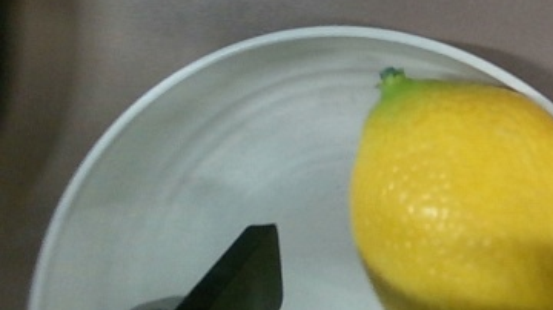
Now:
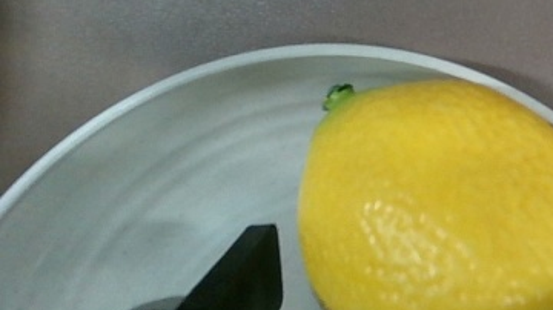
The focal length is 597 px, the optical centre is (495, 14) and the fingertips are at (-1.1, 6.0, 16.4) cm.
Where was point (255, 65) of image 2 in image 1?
[290, 41]
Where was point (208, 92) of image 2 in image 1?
[255, 65]
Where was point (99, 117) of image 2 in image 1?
[158, 86]
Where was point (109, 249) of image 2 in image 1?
[173, 199]
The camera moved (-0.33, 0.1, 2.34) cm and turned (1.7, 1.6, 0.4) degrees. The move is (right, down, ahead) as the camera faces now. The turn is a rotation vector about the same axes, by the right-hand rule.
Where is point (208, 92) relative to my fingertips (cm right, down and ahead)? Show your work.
Match in image 1: (255, 65)
Lens distortion: small
With the camera's turn undone = (255, 65) rotated by (-1.7, -1.6, -0.4) degrees = (235, 85)
Shift in x = 235 - 208 = 27 px
Pixels from centre = 235 - 495 = -260 px
Depth = (focal length × move right - pixels from centre × move ahead) / shift = (597 × (-0.33) - (-260) × 2.34) / 27 = (-197.01 - (-608.4)) / 27 = 411.39 / 27 = 15.2 cm
Right of the camera = (x - centre x) × depth / focal length = (208 - 495) × 15.2 / 597 = -7.3 cm
Down from the camera = (y - centre y) × depth / focal length = (92 - 14) × 15.2 / 597 = 2.0 cm
Offset = (right, down, depth) - fingertips = (-7.3, 2.0, 15.2) - (-1.1, 6.0, 16.4) = (-6.2, -4.0, -1.2) cm
Between the fingers? no
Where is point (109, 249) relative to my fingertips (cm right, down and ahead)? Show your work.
Match in image 1: (173, 199)
Lens distortion: small
With the camera's turn undone = (173, 199) rotated by (-1.7, -1.6, -0.4) degrees = (149, 224)
Shift in x = 149 - 109 = 40 px
Pixels from centre = 149 - 495 = -346 px
Depth = (focal length × move right - pixels from centre × move ahead) / shift = (597 × (-0.33) - (-346) × 2.34) / 40 = (-197.01 - (-809.64)) / 40 = 612.63 / 40 = 15.3 cm
Right of the camera = (x - centre x) × depth / focal length = (109 - 495) × 15.3 / 597 = -9.9 cm
Down from the camera = (y - centre y) × depth / focal length = (249 - 14) × 15.3 / 597 = 6.0 cm
Offset = (right, down, depth) - fingertips = (-9.9, 6.0, 15.3) - (-1.1, 6.0, 16.4) = (-8.8, 0.0, -1.1) cm
Between the fingers? no
